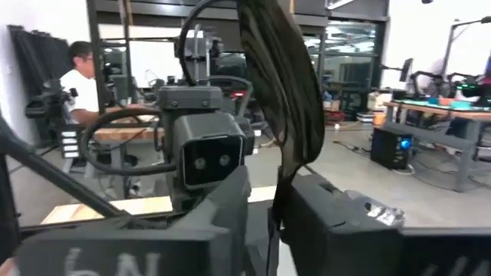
**How far apart are the jaw tips and the black spoon at (x=287, y=91) (centimetres)? Roughly is fine. Number only.**
5

